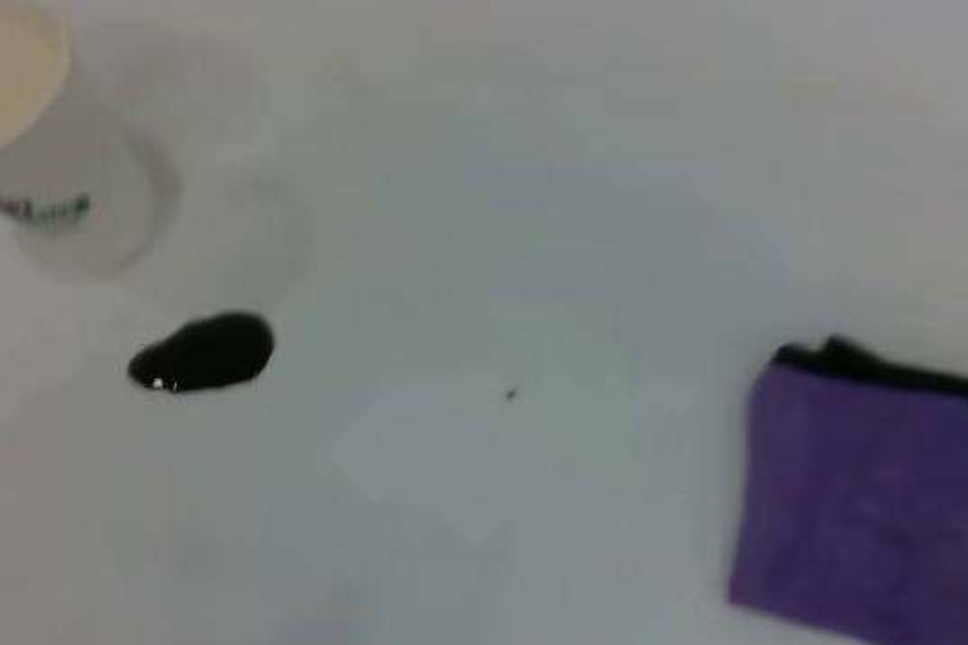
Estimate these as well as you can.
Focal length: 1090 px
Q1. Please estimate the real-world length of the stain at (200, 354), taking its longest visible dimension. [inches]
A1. 3 in, roughly.

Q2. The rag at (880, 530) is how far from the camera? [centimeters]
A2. Roughly 44 cm from the viewpoint.

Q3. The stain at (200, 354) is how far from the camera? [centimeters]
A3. Roughly 53 cm.

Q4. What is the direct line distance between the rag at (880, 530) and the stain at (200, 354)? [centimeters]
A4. Straight line: 32 cm.

